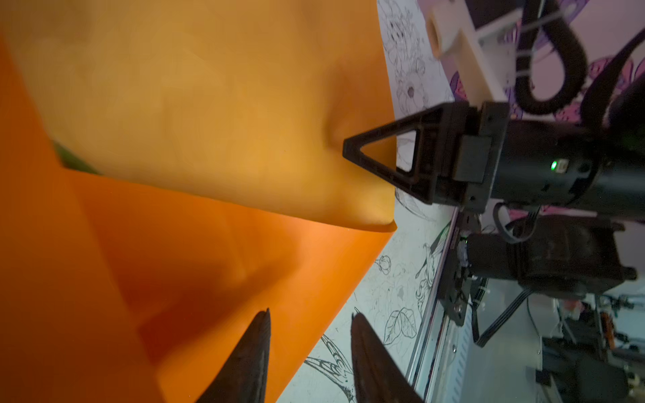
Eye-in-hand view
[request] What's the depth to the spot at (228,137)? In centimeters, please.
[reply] Somewhere near 14.5 cm.
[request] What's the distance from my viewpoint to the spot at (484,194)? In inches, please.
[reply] About 5.5 in.
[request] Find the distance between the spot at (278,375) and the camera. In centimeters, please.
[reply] Roughly 14.3 cm.
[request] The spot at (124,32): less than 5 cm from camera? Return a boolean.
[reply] False
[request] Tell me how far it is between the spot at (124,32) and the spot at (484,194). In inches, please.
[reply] Roughly 8.7 in in a straight line.
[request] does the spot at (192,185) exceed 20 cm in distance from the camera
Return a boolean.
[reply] False
